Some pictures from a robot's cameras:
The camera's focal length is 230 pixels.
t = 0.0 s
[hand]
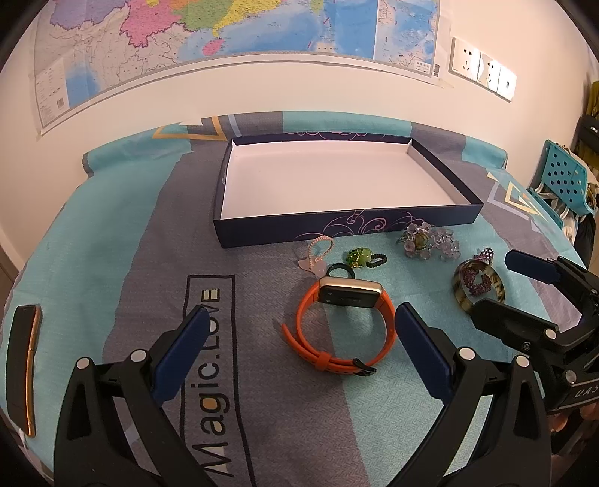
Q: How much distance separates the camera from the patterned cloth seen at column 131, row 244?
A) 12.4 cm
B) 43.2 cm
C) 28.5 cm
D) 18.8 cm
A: D
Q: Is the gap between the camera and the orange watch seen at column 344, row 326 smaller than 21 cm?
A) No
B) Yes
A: B
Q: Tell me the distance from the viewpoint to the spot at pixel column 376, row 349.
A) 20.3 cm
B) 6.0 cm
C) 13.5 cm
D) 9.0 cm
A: C
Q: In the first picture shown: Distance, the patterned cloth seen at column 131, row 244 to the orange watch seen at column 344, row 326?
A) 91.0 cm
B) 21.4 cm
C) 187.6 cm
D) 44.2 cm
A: B
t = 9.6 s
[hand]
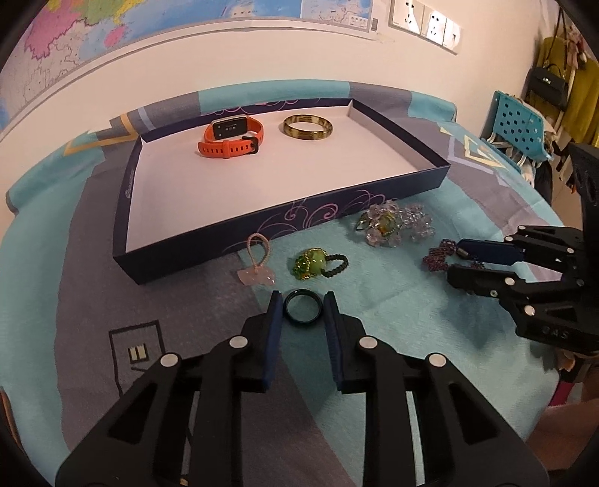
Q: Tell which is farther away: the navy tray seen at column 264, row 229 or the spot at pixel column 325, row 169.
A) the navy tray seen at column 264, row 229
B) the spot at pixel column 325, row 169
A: B
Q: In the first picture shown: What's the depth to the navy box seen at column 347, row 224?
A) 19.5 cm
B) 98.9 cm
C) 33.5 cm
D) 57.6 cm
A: A
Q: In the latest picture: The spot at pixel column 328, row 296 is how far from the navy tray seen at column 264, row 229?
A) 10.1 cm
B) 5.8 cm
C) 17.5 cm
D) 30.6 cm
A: B
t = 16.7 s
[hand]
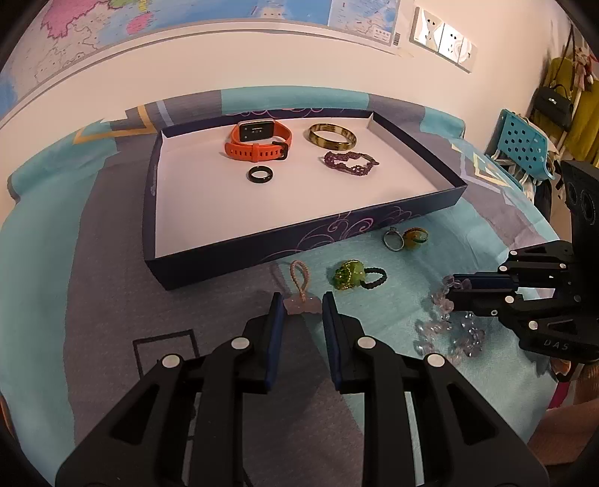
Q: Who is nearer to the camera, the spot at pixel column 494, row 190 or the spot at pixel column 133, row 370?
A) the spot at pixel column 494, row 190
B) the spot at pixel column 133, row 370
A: B
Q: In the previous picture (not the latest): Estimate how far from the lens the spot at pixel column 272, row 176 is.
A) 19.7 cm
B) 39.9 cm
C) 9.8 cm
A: A
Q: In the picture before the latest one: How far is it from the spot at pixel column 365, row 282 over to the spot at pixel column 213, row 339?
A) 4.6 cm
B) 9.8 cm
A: B
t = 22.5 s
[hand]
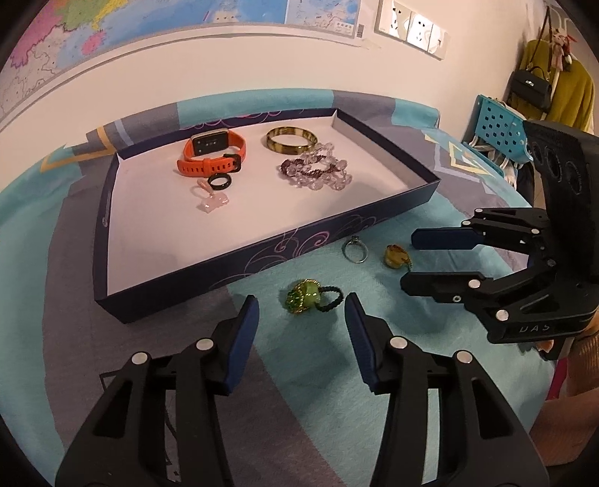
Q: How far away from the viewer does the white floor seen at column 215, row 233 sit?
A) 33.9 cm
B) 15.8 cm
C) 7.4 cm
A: B
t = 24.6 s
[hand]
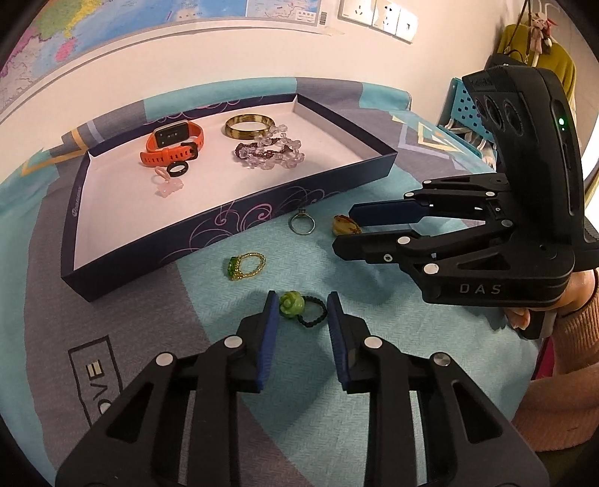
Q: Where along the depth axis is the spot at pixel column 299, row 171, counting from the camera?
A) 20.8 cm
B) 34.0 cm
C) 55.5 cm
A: A
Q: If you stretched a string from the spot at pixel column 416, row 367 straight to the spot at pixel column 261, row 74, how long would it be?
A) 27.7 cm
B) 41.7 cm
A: B
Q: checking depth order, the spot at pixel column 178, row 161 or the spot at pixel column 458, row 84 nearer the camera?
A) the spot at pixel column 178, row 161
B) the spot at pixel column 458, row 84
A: A
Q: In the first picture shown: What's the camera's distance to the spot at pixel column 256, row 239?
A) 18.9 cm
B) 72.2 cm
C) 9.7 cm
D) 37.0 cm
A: A
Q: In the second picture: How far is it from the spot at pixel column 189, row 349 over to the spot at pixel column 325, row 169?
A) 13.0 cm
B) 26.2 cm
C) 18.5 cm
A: C
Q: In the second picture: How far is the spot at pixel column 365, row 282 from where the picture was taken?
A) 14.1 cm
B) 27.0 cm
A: A
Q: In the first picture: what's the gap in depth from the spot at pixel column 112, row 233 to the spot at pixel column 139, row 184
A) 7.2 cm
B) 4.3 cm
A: A
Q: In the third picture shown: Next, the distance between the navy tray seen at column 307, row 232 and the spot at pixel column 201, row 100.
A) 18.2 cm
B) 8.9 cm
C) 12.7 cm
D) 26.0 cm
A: D
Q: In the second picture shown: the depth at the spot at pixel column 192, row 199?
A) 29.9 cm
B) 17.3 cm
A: B
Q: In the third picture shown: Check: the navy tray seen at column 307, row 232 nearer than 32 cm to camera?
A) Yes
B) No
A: A
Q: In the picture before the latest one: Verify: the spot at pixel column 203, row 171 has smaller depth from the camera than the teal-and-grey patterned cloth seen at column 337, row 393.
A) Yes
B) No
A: B
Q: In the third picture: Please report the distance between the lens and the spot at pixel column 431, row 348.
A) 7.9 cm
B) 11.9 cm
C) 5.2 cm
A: B
